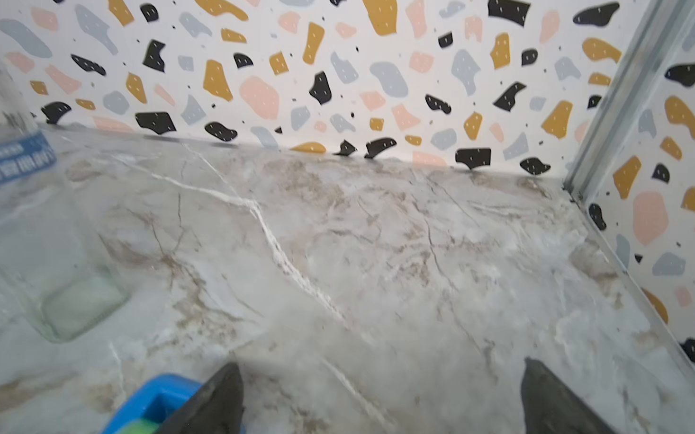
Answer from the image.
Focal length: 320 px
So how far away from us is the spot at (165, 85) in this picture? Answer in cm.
The depth is 49.2 centimeters.
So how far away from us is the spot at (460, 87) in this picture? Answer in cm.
42.6 centimeters or so.
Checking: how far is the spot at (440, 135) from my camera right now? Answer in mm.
About 471 millimeters from the camera.
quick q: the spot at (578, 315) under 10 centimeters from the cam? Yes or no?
No
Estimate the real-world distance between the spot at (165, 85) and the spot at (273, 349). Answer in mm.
That's roughly 415 millimeters.
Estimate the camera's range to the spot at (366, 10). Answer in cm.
Around 39.2 centimeters.
